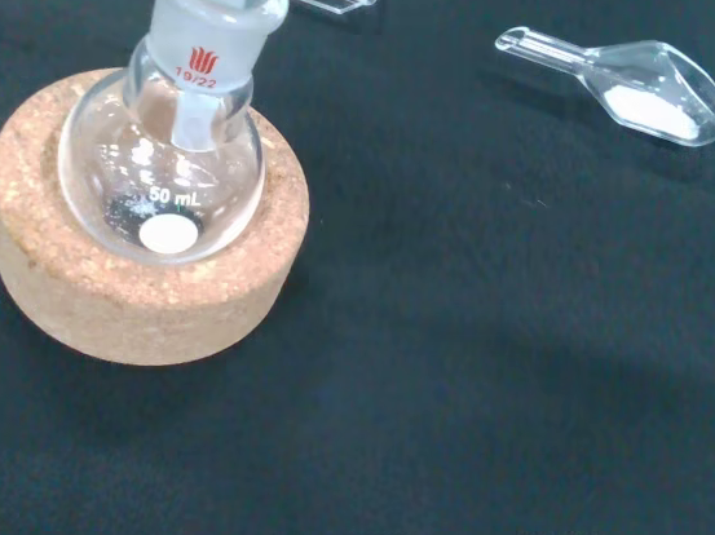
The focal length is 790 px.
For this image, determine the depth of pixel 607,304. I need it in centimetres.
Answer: Approximately 27.0cm.
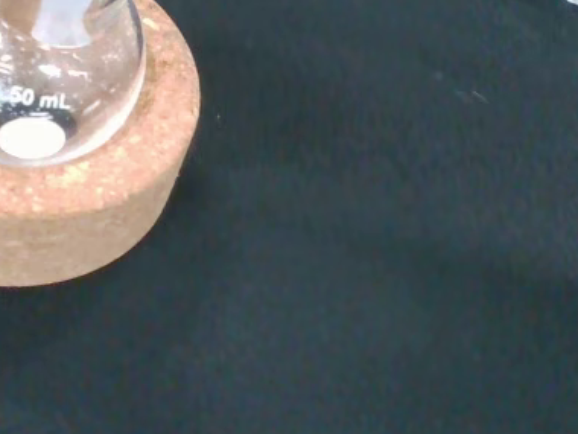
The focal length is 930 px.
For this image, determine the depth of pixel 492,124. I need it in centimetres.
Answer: Approximately 28.4cm.
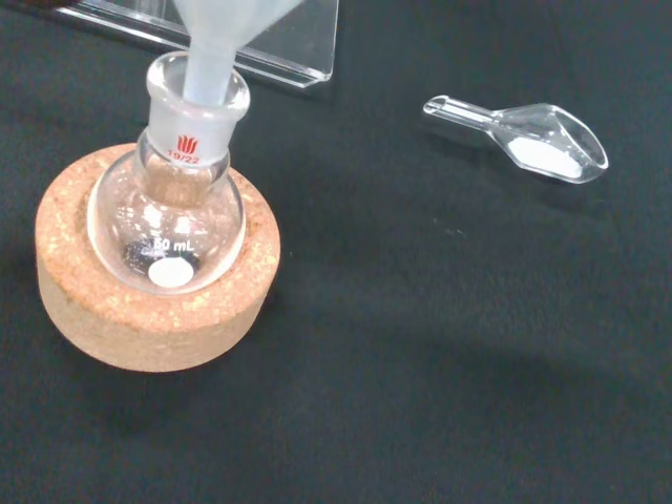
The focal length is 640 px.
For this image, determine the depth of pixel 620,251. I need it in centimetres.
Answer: Approximately 33.6cm.
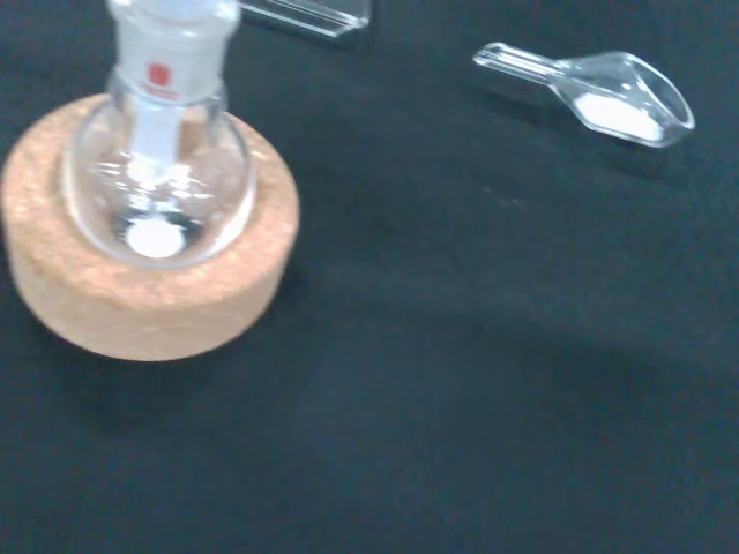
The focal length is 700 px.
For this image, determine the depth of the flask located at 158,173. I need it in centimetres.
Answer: Approximately 17.3cm.
